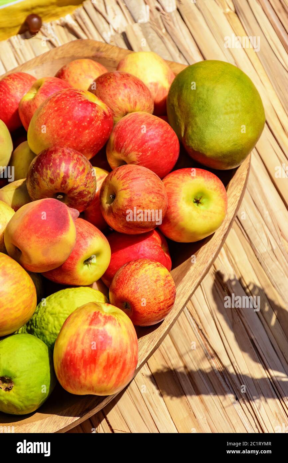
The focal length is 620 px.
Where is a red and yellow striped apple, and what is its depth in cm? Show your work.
Position in the image: (96, 350)
Edges: (84, 394), (108, 304)
Apparent span = sqrt((108 - 84)^2 + (394 - 304)^2) = 93 px
Real span: about 7.8 cm
Depth = focal length * real span / apparent span = 620 * 7.8 / 93 = 52.0 cm
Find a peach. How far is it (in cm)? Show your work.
Position in the image: (41, 234)
Edges: (17, 260), (67, 207)
Apparent span = sqrt((67 - 17)^2 + (260 - 207)^2) = 73 px
Real span: about 6.4 cm
Depth = focal length * real span / apparent span = 620 * 6.4 / 73 = 54.4 cm
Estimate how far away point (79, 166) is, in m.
0.56
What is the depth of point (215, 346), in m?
0.71
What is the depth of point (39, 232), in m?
0.53
